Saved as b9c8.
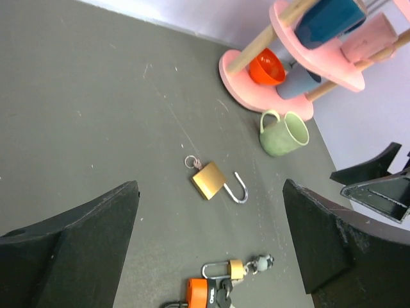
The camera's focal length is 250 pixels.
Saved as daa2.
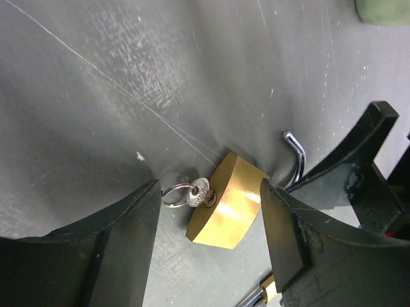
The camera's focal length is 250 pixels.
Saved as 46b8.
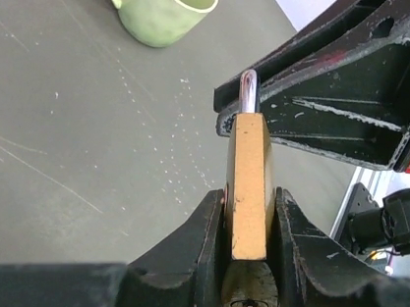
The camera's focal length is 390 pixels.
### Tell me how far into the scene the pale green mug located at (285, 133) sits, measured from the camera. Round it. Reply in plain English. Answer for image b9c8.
The camera is 22 inches from the pale green mug located at (285, 133).

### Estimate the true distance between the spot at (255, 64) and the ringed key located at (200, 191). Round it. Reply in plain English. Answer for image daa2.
My estimate is 4 inches.

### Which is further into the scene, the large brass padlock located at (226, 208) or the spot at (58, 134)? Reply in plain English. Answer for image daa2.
Probably the large brass padlock located at (226, 208).

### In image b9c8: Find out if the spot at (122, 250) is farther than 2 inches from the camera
yes

